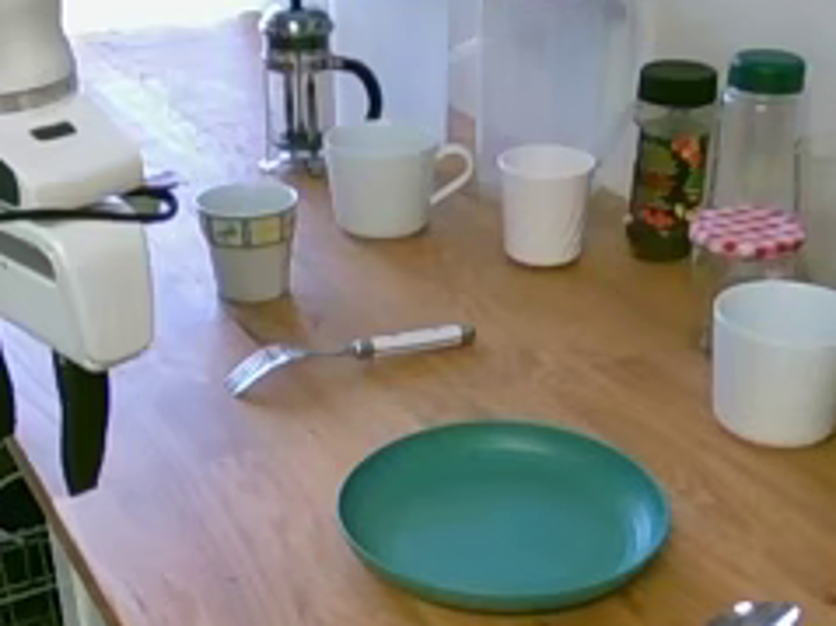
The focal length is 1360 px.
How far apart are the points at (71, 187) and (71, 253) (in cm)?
3.0
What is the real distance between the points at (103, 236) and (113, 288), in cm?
2.5
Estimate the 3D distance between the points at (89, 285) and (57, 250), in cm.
2.2
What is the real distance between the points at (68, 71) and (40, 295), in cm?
10.8
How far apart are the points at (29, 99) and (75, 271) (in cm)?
8.5
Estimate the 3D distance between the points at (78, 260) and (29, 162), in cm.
4.8
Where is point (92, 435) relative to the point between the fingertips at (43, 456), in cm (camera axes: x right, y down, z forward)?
4.0, -0.9, -4.8
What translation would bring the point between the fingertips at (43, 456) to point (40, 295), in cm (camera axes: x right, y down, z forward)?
2.9, -7.4, -11.0
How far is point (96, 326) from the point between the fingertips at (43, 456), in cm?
15.5
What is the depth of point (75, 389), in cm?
70.3
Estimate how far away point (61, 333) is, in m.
0.668
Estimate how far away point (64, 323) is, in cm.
66.1
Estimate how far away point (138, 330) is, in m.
0.665
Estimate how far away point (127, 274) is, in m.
0.651
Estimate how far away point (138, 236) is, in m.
0.652
